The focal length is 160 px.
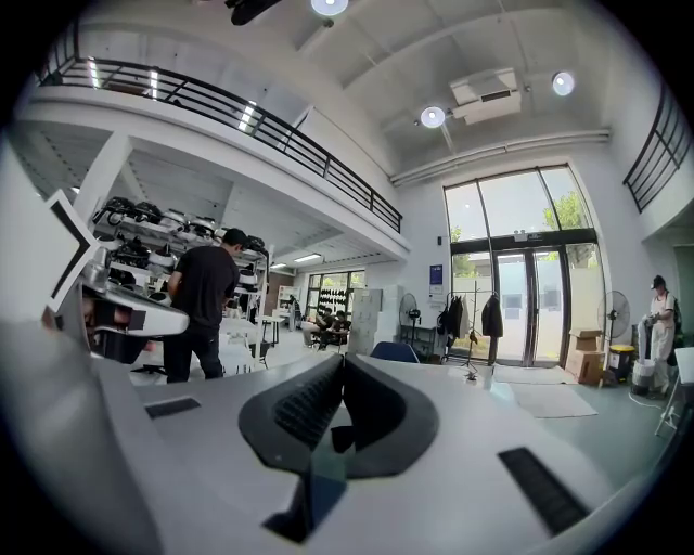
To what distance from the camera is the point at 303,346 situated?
15.236 ft

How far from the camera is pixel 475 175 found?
10.754 ft

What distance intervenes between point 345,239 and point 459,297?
9.590ft

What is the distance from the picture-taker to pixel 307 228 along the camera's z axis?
350.9cm

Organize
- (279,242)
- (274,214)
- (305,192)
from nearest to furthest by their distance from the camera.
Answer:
(305,192), (274,214), (279,242)

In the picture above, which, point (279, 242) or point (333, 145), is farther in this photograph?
point (279, 242)

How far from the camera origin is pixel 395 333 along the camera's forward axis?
3.64 metres

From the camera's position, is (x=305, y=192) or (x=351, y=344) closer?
(x=305, y=192)

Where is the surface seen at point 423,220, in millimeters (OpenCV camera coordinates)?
(2118, -1525, 4138)

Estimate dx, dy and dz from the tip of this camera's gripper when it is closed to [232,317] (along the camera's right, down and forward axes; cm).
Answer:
(-155.3, 51.1, 185.1)

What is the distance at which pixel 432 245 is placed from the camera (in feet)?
12.70

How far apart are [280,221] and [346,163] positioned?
1.98 metres

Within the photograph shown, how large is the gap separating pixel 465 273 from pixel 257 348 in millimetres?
4299

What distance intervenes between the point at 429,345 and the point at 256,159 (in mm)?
4539

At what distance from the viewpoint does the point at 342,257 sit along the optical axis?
18.377 feet

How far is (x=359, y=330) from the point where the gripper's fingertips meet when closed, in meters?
4.56

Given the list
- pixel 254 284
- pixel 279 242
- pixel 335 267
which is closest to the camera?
pixel 254 284

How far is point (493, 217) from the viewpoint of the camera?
9.943 ft

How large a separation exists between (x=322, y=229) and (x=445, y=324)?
341.0cm

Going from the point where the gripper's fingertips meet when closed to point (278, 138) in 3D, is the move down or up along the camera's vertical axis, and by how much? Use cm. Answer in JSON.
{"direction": "up", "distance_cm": 221.3}

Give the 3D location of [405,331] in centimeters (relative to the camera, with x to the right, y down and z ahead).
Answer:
(142.8, 134.3, 375.4)

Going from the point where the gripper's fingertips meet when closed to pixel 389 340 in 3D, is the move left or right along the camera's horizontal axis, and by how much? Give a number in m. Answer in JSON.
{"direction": "right", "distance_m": 1.032}

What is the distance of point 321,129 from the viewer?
281.6 centimetres

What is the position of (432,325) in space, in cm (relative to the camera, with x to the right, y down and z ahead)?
(199.4, 115.7, 347.6)

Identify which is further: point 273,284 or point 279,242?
point 273,284

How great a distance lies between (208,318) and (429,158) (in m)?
5.95

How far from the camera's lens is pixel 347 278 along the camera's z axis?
6017 millimetres
